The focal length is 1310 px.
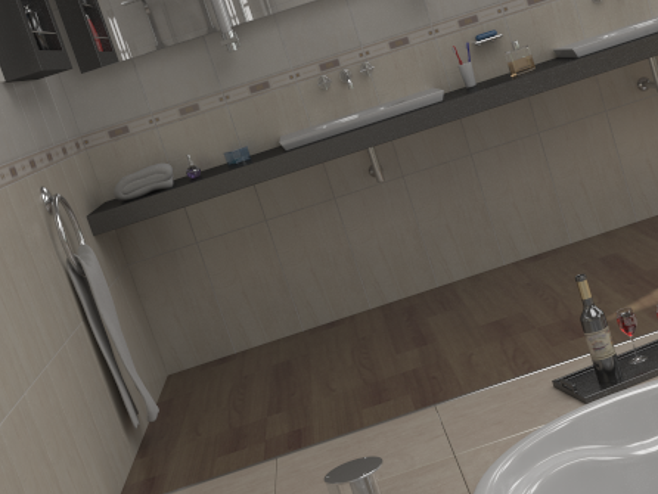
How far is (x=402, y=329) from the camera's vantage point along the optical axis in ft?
16.5

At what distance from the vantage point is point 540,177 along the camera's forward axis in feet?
18.2

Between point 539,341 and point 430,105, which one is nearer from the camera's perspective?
point 539,341

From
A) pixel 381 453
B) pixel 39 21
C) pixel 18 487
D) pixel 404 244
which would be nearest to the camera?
pixel 18 487

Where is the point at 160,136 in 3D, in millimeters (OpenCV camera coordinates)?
(-692, -455, 5481)

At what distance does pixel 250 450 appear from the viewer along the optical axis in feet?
13.5

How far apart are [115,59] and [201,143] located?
480mm

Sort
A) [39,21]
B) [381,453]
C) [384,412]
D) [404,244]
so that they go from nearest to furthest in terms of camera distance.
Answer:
[381,453] < [384,412] < [39,21] < [404,244]

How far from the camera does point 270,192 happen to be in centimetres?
553

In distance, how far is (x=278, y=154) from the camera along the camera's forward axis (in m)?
5.06

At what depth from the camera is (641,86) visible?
18.0ft

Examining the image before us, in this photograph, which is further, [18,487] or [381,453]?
[381,453]

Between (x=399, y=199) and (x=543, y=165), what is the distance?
635mm

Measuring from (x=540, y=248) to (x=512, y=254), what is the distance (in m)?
0.12

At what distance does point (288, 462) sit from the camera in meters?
3.86

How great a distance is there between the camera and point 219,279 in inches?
219

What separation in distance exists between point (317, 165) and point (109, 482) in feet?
6.32

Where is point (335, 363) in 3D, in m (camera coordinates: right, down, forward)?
(0.03, 0.43, 4.86)

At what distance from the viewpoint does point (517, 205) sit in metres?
5.56

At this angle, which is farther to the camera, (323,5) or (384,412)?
(323,5)

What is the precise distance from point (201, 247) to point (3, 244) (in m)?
1.85

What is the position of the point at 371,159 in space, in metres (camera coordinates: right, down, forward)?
(0.17, -0.35, 5.26)

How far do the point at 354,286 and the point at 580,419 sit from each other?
2.31 metres
